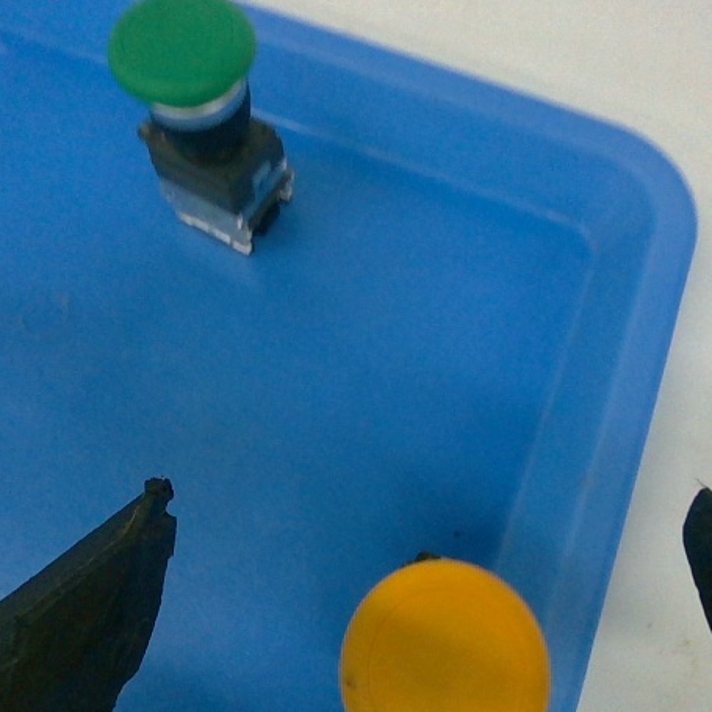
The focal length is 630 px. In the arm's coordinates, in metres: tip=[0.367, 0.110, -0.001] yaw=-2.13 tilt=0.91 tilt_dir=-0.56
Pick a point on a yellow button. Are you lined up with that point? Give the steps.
Yellow button: at (442, 650)
Spot straight below the gripper: (421, 539)
Error right in the picture ~ 0.003 m
Error up in the picture ~ -0.020 m
Picture right, in the arm's axes = (cos(yaw), sin(yaw)) = (cos(-2.13), sin(-2.13)) = (-0.531, -0.848)
Picture up, in the arm's axes = (-sin(yaw), cos(yaw)) = (0.848, -0.531)
Move = error right * picture right + error up * picture up = 0.003 * (-0.531, -0.848) + (-0.020) * (0.848, -0.531) = (-0.019, 0.008) m
Target = tip + move = (0.367, 0.110) + (-0.019, 0.008) = (0.348, 0.118) m
Distance to move = sqrt((-0.019)**2 + 0.008**2) = 0.021 m
Lined up (within 0.02 m)? 0.021 >= 0.02, so no
